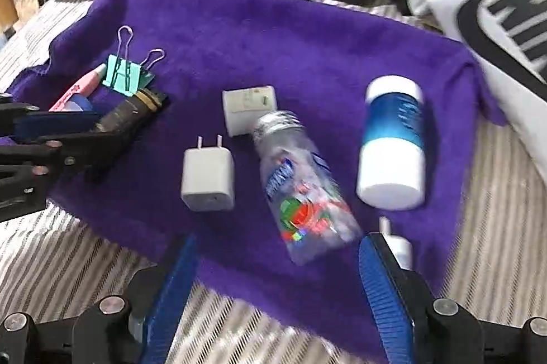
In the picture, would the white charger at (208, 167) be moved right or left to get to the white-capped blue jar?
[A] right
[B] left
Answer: [A] right
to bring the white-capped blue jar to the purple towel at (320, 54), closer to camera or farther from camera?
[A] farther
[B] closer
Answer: [A] farther
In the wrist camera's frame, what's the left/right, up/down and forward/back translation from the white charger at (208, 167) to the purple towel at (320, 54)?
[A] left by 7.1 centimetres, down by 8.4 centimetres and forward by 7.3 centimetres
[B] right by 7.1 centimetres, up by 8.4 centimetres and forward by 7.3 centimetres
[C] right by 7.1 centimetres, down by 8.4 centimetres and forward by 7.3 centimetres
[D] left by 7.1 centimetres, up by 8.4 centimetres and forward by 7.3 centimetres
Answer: [B] right by 7.1 centimetres, up by 8.4 centimetres and forward by 7.3 centimetres
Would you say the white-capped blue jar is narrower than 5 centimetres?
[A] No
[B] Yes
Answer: [B] Yes
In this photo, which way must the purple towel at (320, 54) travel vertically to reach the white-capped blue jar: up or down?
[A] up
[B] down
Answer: [B] down
